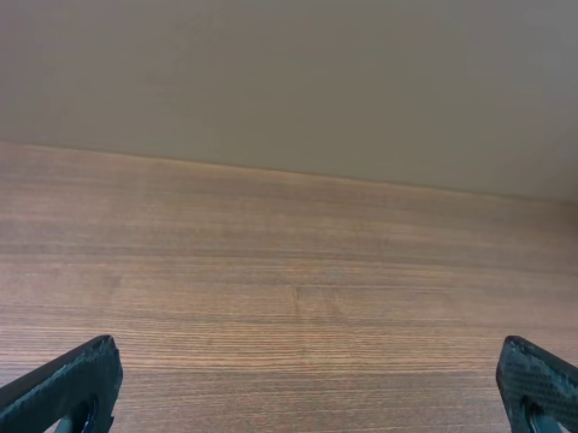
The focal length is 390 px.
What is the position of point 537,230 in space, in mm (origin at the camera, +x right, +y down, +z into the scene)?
(390, 22, 587)

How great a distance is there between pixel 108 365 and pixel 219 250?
329mm

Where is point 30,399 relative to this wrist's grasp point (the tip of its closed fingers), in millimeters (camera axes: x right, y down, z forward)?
(-49, -3, -27)

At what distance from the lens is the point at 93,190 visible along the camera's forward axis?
48.5 cm

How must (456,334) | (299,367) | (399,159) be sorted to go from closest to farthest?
(299,367)
(456,334)
(399,159)

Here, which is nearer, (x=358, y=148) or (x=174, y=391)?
(x=174, y=391)

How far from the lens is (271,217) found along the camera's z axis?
19.55 inches

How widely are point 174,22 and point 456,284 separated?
469 mm

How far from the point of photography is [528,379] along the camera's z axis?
0.261 ft

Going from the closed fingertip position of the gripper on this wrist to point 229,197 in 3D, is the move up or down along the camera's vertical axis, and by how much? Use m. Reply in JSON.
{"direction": "up", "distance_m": 0.059}

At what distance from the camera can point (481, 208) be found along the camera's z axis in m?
0.62

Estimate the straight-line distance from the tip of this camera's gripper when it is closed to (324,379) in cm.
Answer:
22.3

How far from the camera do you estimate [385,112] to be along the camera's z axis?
1.921ft

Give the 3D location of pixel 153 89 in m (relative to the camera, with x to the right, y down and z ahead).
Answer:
(-0.183, -0.173, 0.541)

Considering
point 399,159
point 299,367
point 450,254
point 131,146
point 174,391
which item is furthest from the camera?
point 399,159

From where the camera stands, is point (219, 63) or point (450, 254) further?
point (219, 63)

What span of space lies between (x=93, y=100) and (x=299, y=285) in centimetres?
38.7

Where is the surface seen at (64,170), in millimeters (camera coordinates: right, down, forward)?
(-288, -60, 519)

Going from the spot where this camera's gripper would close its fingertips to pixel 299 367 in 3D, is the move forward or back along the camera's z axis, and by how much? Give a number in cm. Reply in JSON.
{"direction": "forward", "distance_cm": 20.9}

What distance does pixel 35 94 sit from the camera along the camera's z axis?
53.2 cm

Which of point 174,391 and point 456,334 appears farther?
point 456,334

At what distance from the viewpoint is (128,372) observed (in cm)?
28.0

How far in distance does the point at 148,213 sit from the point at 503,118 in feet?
1.80

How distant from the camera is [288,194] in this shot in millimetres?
557

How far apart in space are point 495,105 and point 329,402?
53.0 centimetres

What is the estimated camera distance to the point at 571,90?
0.59m

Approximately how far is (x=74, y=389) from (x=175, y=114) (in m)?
0.53
